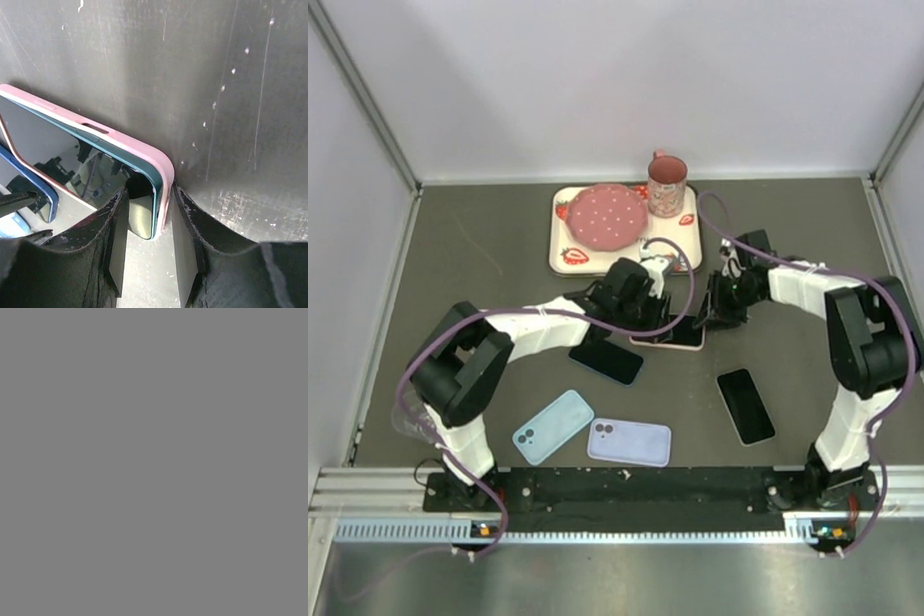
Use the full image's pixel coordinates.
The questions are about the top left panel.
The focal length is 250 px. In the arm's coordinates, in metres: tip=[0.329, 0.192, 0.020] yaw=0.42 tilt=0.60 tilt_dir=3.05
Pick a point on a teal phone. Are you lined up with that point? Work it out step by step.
Teal phone: at (55, 144)
Going straight down, the gripper lands at: (151, 190)
Error right in the image: about -0.075 m
Error up in the image: about 0.009 m
Image right, in the arm's axes = (cos(yaw), sin(yaw)) = (cos(0.42), sin(0.42)) = (0.913, 0.408)
Image up, in the arm's axes = (-sin(yaw), cos(yaw)) = (-0.408, 0.913)
Move = error right * image right + error up * image up = -0.075 * (0.913, 0.408) + 0.009 * (-0.408, 0.913) = (-0.072, -0.022) m
Target = tip + move = (0.329, 0.192) + (-0.072, -0.022) = (0.257, 0.170) m
Length of the move = sqrt((-0.072)^2 + (-0.022)^2) = 0.075 m
Lined up (within 0.02 m)? 0.075 >= 0.02, so no
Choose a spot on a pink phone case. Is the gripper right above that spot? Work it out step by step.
Pink phone case: at (120, 137)
Going straight down, the gripper lands at: (151, 190)
Error right in the image: about -0.021 m
Error up in the image: about 0.028 m
Image right, in the arm's axes = (cos(yaw), sin(yaw)) = (cos(0.42), sin(0.42)) = (0.913, 0.408)
Image up, in the arm's axes = (-sin(yaw), cos(yaw)) = (-0.408, 0.913)
Move = error right * image right + error up * image up = -0.021 * (0.913, 0.408) + 0.028 * (-0.408, 0.913) = (-0.031, 0.017) m
Target = tip + move = (0.329, 0.192) + (-0.031, 0.017) = (0.298, 0.209) m
Length of the move = sqrt((-0.031)^2 + 0.017^2) = 0.035 m
Lined up (within 0.02 m)? 0.035 >= 0.02, so no
